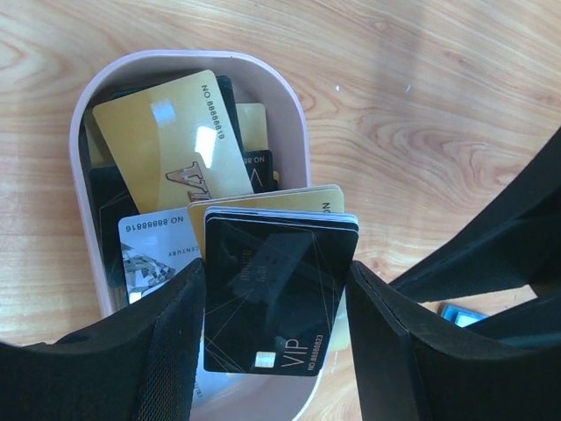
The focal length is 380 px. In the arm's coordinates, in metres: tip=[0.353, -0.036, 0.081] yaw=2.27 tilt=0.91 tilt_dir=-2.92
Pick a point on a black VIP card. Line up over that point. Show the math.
Black VIP card: pixel (280, 256)
Going straight down, the gripper lands at: (281, 261)
Error right in the picture ≈ -0.007 m
Error up in the picture ≈ 0.004 m
Picture right, in the arm's axes = (cos(yaw), sin(yaw)) = (cos(2.27), sin(2.27)) = (-0.644, 0.765)
Picture up, in the arm's axes = (-sin(yaw), cos(yaw)) = (-0.765, -0.644)
Move = error right × picture right + error up × picture up = -0.007 × (-0.644, 0.765) + 0.004 × (-0.765, -0.644) = (0.001, -0.008) m
New position = tip + move = (0.353, -0.036) + (0.001, -0.008) = (0.354, -0.044) m
Distance to move = √(0.001² + (-0.008)²) = 0.008 m
Lined up before the move (within 0.02 m)? 0.008 < 0.02, so yes
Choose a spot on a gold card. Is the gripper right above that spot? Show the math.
Gold card: pixel (166, 127)
Going straight down, the gripper lands at: (281, 261)
Error right in the picture ≈ -0.034 m
Error up in the picture ≈ 0.054 m
Picture right, in the arm's axes = (cos(yaw), sin(yaw)) = (cos(2.27), sin(2.27)) = (-0.644, 0.765)
Picture up, in the arm's axes = (-sin(yaw), cos(yaw)) = (-0.765, -0.644)
Move = error right × picture right + error up × picture up = -0.034 × (-0.644, 0.765) + 0.054 × (-0.765, -0.644) = (-0.019, -0.061) m
New position = tip + move = (0.353, -0.036) + (-0.019, -0.061) = (0.334, -0.097) m
Distance to move = √((-0.019)² + (-0.061)²) = 0.064 m
Lined up (within 0.02 m)? 0.064 ≥ 0.02, so no
